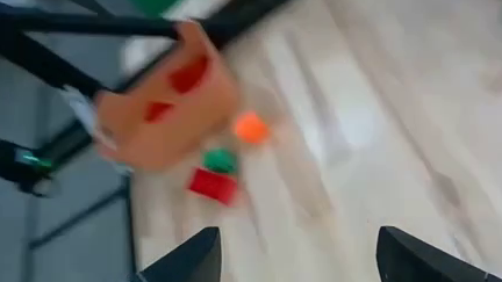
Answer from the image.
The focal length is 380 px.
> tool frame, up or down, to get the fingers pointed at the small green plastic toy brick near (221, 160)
down
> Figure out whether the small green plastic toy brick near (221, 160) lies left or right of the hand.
left
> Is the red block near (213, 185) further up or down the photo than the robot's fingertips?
up
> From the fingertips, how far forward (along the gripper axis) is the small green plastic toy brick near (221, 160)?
34.6 centimetres
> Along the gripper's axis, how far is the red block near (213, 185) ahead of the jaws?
33.4 centimetres
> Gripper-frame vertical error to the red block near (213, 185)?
11.1 centimetres down
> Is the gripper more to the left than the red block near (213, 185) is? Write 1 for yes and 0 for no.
0
